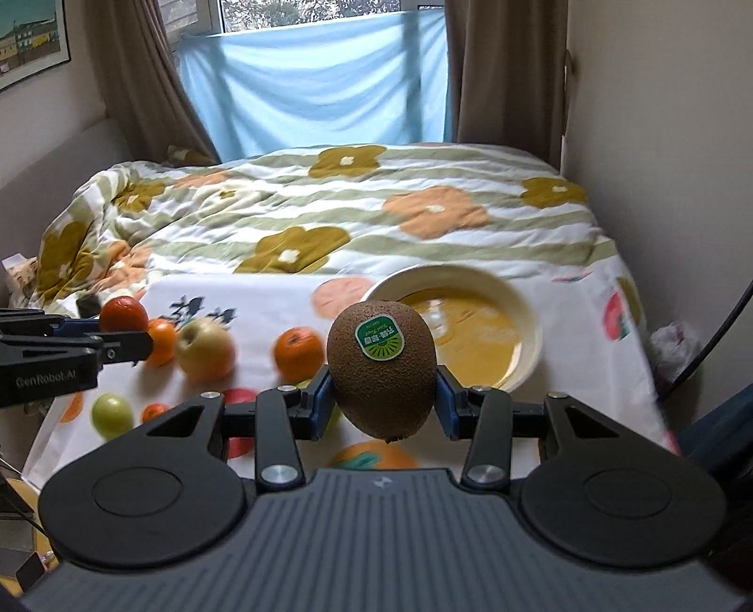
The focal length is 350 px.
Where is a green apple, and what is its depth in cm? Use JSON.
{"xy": [109, 415], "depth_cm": 27.6}
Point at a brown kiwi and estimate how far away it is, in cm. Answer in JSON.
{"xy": [381, 371], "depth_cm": 12.2}
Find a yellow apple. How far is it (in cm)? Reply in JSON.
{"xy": [204, 349], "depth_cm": 33.4}
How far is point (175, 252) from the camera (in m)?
0.95
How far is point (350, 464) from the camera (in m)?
0.29
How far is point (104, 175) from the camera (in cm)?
93.8
